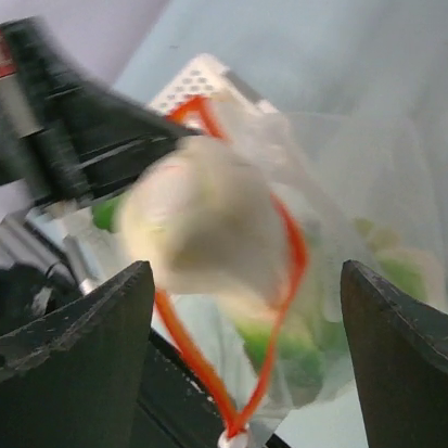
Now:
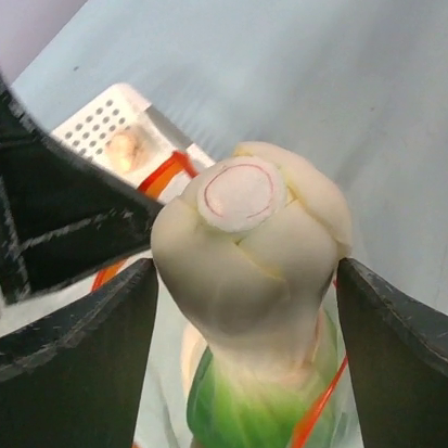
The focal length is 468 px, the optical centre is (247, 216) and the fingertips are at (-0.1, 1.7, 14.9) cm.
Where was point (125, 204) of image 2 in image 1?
[155, 130]
